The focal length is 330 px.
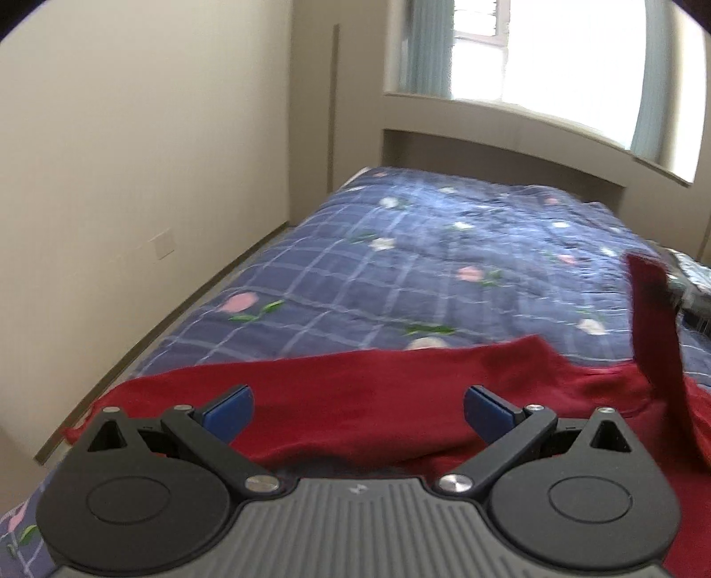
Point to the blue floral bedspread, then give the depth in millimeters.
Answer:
(400, 249), 569 millimeters

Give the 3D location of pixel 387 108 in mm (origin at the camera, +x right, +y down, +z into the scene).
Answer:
(139, -1019, 1460)

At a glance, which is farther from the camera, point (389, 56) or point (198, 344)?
point (389, 56)

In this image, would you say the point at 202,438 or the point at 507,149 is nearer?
the point at 202,438

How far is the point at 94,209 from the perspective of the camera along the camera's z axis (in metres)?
0.731

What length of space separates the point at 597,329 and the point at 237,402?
50.0 cm

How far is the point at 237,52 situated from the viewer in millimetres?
1048

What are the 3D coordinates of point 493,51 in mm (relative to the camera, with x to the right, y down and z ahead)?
(875, -1681, 1536)

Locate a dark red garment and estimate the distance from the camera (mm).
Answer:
(356, 400), 284 mm

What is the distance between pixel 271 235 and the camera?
1798 millimetres

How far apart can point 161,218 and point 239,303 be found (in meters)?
0.889

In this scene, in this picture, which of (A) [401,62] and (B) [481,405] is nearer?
(B) [481,405]

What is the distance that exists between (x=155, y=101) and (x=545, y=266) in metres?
1.257

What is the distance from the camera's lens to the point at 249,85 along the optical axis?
1.216 metres

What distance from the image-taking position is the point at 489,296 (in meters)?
0.464

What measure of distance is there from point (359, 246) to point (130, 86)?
0.951m

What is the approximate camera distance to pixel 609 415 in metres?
0.076

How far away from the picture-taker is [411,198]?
2.720ft

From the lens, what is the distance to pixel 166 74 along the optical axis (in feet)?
2.576
